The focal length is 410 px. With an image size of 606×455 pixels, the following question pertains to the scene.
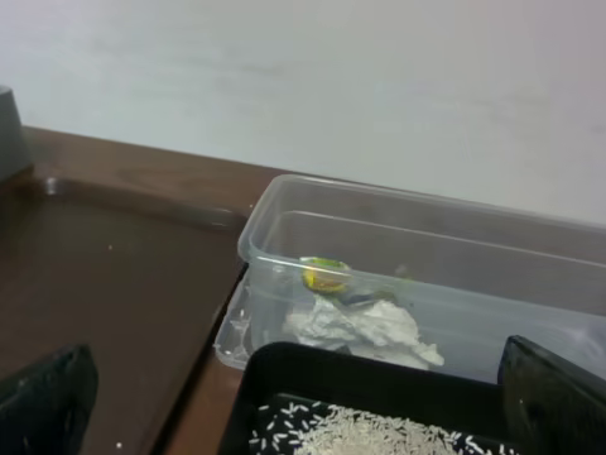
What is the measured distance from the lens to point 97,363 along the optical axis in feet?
0.932

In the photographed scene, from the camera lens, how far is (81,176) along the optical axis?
52.9cm

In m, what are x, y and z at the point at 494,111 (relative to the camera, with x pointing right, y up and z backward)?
(0.244, 0.148, -0.529)

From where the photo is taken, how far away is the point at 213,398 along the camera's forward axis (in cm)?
27.3

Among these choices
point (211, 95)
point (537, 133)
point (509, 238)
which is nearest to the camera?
point (509, 238)

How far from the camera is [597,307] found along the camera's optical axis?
14.24 inches

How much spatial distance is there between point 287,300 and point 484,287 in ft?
0.652

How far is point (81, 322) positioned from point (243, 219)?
201 mm

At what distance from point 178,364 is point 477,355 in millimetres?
209

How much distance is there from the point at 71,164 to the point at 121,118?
4.61 inches

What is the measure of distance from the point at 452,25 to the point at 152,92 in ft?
1.375

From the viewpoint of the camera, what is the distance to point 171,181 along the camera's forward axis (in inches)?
21.56

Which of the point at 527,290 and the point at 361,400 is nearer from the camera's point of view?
the point at 361,400

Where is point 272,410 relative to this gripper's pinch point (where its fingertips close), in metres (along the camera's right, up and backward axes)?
(-0.017, -0.086, -0.175)

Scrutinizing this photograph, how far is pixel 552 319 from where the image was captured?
0.255m

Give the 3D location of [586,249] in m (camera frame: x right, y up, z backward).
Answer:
(0.233, -0.018, -0.342)

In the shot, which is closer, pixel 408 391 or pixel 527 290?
pixel 408 391

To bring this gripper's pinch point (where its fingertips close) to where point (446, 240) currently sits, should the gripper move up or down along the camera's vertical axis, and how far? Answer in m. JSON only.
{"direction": "up", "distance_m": 0.023}

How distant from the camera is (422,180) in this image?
23.22 inches

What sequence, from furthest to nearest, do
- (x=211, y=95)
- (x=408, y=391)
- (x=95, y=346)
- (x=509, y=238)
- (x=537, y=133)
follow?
1. (x=211, y=95)
2. (x=537, y=133)
3. (x=509, y=238)
4. (x=95, y=346)
5. (x=408, y=391)

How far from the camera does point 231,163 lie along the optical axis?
0.622m

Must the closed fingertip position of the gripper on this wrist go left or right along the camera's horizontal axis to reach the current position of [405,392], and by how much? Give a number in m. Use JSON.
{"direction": "right", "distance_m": 0.070}

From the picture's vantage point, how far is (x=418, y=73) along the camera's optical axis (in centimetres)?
52.4

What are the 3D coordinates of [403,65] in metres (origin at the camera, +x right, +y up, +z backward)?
(0.127, 0.206, -0.522)

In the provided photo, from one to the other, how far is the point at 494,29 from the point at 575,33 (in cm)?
8.7

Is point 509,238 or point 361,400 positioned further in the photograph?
point 509,238

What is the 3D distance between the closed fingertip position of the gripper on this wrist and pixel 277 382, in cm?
19.4
